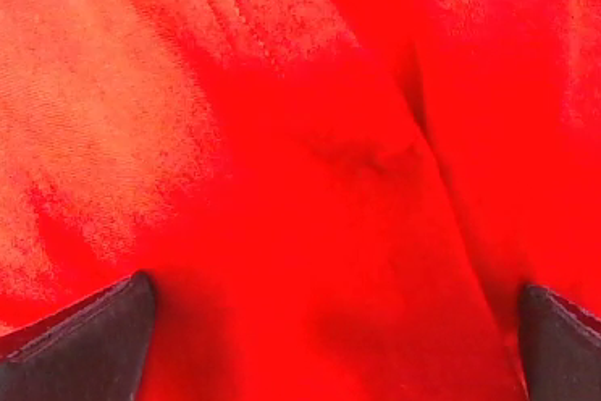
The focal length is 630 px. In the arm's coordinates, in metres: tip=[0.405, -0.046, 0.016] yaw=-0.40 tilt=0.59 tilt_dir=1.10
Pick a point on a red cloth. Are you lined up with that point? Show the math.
Red cloth: pixel (356, 83)
Where the gripper would land: (334, 295)
Error right in the picture ≈ 0.005 m
Error up in the picture ≈ 0.050 m
Picture right, in the arm's axes = (cos(yaw), sin(yaw)) = (cos(-0.40), sin(-0.40)) = (0.921, -0.389)
Picture up, in the arm's axes = (-sin(yaw), cos(yaw)) = (0.389, 0.921)
Move = error right × picture right + error up × picture up = 0.005 × (0.921, -0.389) + 0.050 × (0.389, 0.921) = (0.024, 0.044) m
Target = tip + move = (0.405, -0.046) + (0.024, 0.044) = (0.429, -0.002) m
Length of the move = √(0.024² + 0.044²) = 0.050 m
Lined up (within 0.02 m)? 0.050 ≥ 0.02, so no
